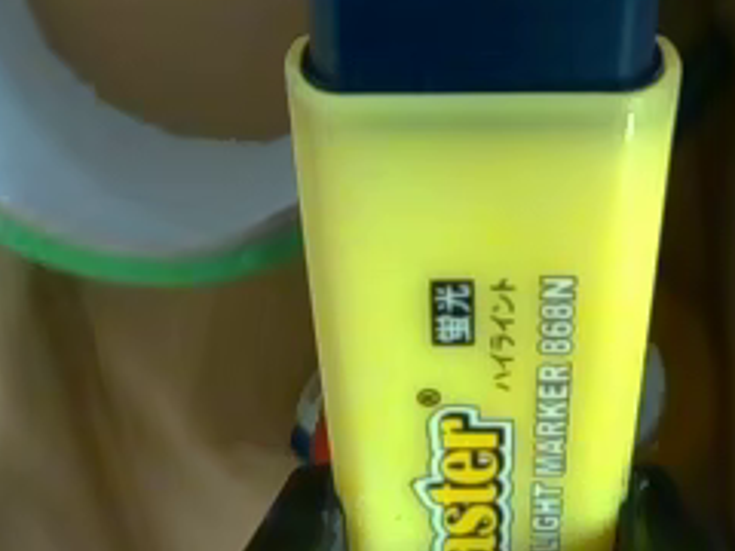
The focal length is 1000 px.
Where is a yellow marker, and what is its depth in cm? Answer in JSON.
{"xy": [482, 194], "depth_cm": 6.5}
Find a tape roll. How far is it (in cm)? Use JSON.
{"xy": [124, 203], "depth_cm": 16.1}
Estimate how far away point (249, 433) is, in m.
0.215
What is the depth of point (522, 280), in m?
0.068
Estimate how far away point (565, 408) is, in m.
0.073
